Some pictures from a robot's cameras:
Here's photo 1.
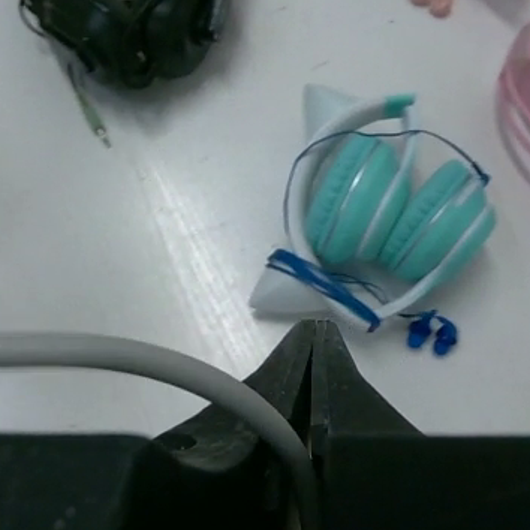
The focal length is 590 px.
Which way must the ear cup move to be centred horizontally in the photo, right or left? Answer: left
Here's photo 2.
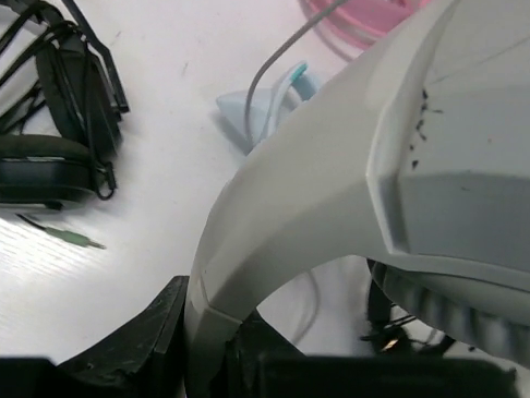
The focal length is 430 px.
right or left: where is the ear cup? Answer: left
